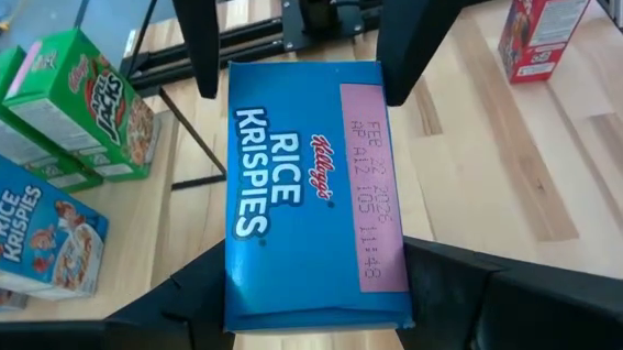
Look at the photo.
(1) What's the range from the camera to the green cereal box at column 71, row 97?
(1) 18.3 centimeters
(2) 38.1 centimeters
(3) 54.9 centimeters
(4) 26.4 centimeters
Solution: 4
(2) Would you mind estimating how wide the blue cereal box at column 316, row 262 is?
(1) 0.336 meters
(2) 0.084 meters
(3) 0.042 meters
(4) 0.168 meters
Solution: 3
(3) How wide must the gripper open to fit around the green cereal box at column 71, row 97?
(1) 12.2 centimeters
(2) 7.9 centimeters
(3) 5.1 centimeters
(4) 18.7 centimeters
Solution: 2
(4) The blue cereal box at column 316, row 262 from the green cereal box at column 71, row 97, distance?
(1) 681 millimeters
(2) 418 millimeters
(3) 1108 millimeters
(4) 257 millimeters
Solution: 4
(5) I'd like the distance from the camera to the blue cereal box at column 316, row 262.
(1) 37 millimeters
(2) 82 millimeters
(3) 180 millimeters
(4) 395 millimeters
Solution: 2
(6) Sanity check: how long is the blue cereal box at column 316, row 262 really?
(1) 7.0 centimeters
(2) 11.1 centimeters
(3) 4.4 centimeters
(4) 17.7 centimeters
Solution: 1
